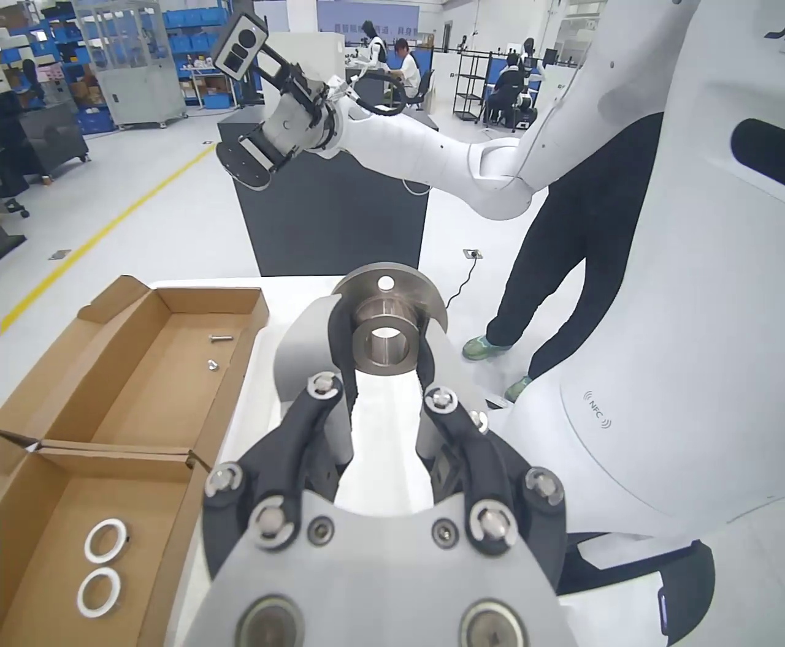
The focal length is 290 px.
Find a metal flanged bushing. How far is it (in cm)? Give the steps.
Location: (390, 299)
Endpoints: (378, 263), (410, 370)
Size in pixels = sqrt((410 - 378)**2 + (370 - 263)**2) = 112 px
Real size ~ 5.1 cm
Depth = focal length * real size / size in pixels = 290 * 5.1 / 112 = 13.2 cm
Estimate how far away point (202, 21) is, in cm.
423.6
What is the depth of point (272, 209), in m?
1.135
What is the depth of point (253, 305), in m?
0.584
